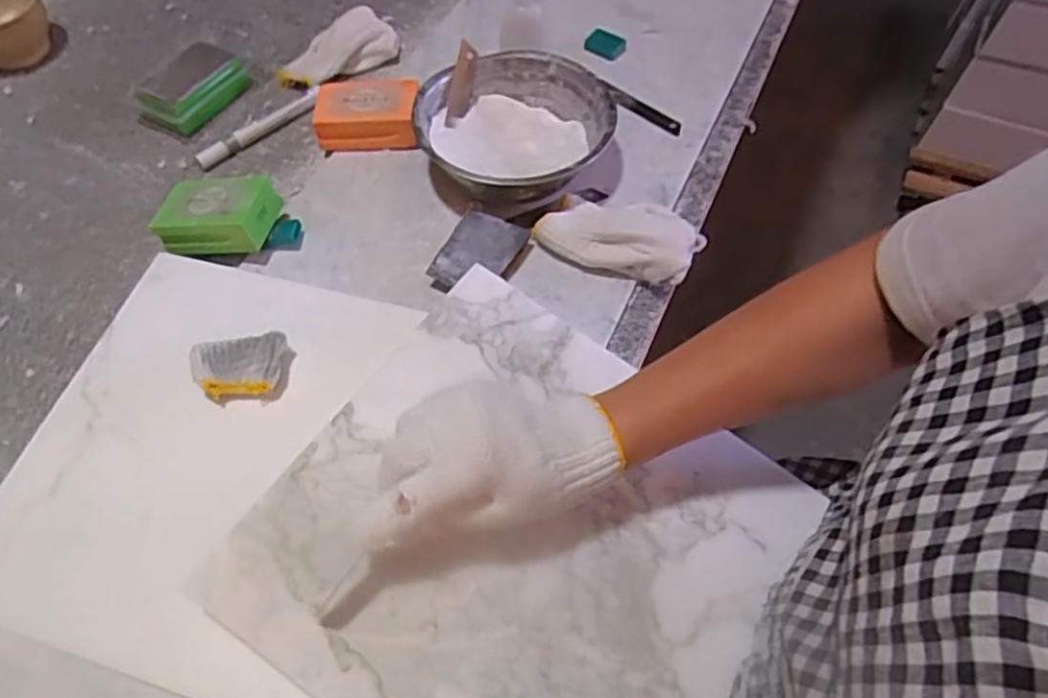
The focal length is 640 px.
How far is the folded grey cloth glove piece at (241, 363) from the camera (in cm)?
46.0
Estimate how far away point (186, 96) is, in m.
0.616
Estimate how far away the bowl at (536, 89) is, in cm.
55.0
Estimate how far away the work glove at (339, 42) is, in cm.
65.7
